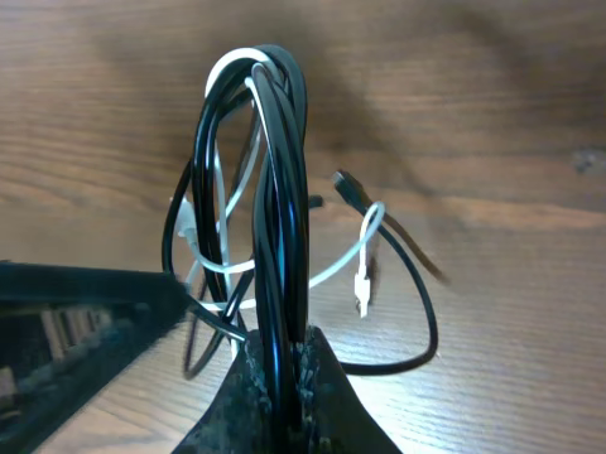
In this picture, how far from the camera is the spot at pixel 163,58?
roughly 0.343 meters
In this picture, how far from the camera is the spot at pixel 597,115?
roughly 0.249 meters
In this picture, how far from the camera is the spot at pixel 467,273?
roughly 0.263 meters
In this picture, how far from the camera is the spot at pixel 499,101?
roughly 0.264 meters
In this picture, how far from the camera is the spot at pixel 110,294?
roughly 0.119 meters
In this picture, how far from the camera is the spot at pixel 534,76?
roughly 0.260 meters
